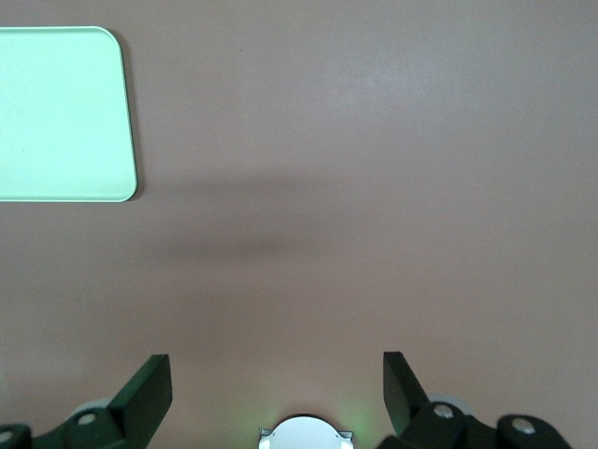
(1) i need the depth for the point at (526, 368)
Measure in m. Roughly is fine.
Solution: ~0.64 meters
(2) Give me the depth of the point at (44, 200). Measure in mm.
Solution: ~618 millimeters
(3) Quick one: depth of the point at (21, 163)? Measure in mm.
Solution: ~601 millimeters
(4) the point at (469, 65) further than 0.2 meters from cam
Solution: Yes
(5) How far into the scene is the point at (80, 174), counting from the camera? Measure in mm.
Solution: ~600 millimeters
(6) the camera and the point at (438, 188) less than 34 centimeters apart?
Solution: No
